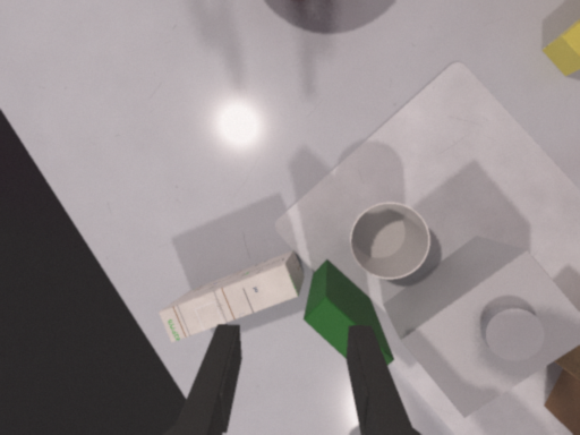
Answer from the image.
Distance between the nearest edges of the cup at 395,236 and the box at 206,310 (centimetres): 5
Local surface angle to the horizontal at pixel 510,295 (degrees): 0
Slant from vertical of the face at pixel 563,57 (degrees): 0
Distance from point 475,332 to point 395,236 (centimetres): 10
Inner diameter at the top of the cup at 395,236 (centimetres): 6
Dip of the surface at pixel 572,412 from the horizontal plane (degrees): 90
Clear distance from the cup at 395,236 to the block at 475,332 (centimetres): 3
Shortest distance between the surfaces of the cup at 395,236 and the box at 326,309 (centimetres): 2
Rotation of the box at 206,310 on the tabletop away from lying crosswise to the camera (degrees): 22
